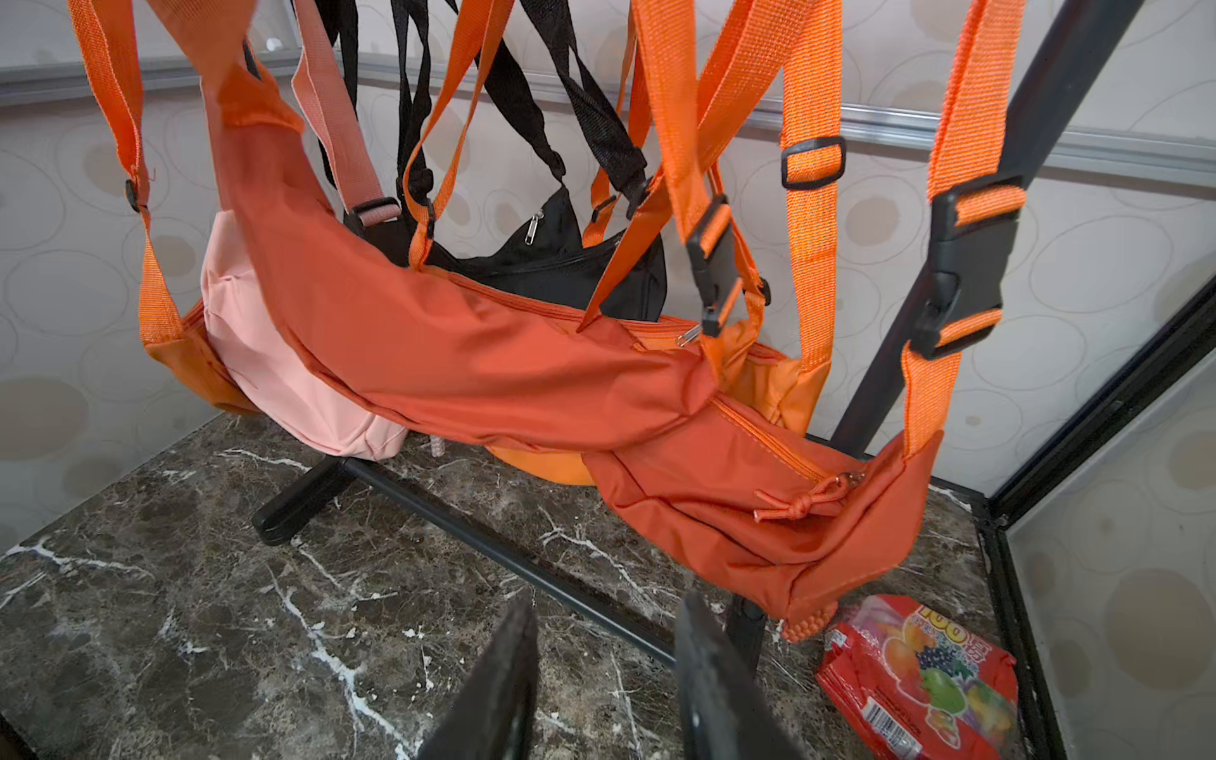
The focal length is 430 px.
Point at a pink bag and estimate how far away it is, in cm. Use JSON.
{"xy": [314, 413], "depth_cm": 38.4}
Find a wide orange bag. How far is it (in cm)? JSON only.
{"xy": [681, 415], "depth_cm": 28.4}
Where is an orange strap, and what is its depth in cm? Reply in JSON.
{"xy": [964, 159], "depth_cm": 15.6}
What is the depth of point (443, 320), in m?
0.284
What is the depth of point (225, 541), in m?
0.533
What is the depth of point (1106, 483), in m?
0.514
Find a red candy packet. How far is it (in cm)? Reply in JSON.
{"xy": [922, 687], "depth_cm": 41.1}
